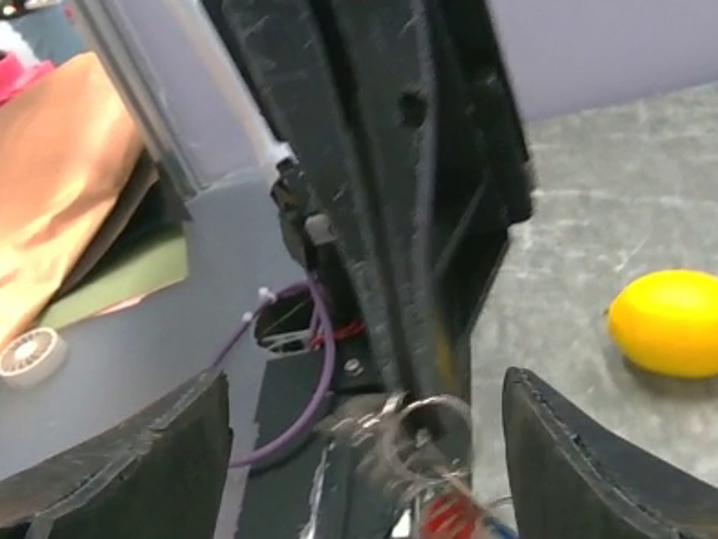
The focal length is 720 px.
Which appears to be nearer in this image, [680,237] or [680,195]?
[680,237]

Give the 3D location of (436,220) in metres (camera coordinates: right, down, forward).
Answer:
(0.022, -0.013, 0.200)

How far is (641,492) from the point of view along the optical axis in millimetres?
81

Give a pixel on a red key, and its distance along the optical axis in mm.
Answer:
(447, 523), 183 mm

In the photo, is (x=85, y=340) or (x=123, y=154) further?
(x=123, y=154)

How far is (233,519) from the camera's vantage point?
476 millimetres

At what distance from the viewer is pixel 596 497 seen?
8.0cm

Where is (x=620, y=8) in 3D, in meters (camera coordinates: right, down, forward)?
(0.262, -0.262, 0.716)

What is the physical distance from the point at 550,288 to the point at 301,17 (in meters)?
0.421

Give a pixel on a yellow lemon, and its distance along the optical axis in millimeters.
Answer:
(685, 321), 424 millimeters

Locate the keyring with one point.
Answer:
(413, 428)

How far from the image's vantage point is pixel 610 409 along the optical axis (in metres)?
0.455

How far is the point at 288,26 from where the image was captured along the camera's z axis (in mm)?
183

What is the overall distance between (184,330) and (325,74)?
51.0cm

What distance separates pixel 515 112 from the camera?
0.211 m

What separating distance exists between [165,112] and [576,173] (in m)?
0.460

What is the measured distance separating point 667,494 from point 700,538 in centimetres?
1.9

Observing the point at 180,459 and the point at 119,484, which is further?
the point at 180,459

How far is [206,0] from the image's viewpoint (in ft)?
0.657

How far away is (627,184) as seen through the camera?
2.077 ft
